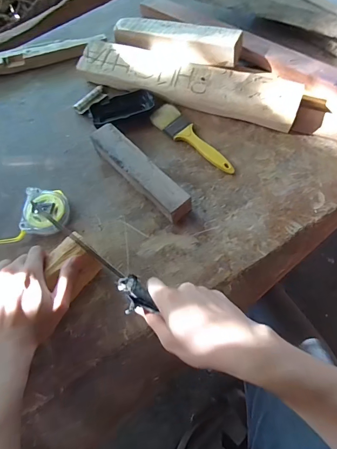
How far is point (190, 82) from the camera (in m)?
0.560
